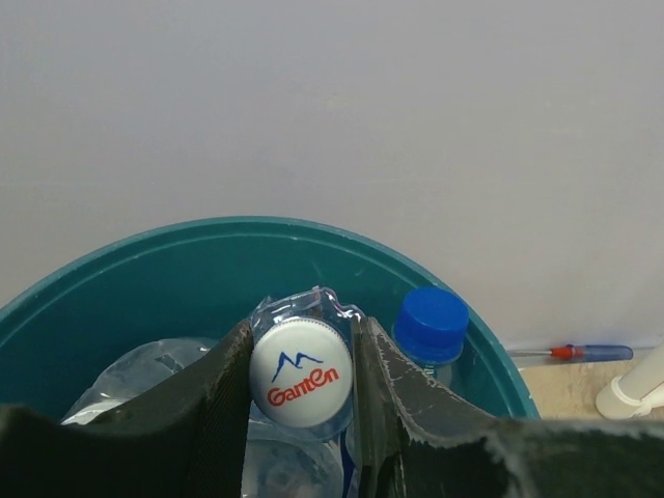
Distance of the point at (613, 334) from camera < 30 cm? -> no
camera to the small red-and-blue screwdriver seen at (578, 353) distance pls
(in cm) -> In this image, the depth of the small red-and-blue screwdriver seen at (578, 353) is roughly 53.5 cm.
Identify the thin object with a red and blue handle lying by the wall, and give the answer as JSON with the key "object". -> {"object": "screwdriver"}
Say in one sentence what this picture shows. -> Dark gripper fingers hold a crumpled clear plastic bottle with a white cap over a teal round container that has more clear plastic items in it.
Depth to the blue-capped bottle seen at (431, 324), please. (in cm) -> The camera sees the blue-capped bottle seen at (431, 324) at a depth of 19.3 cm.
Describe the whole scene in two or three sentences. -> Two dark gripper fingers hold a clear plastic bottle with a printed white cap above a round teal bin, where a blue-capped bottle and other clear plastic can be seen. Behind the bin is a plain pale grey wall. To the right, a small screwdriver lies near the wall on a tan surface, beside a white object at the edge of the picture.
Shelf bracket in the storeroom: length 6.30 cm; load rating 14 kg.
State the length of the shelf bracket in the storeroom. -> The shelf bracket in the storeroom is 6.30 cm long.
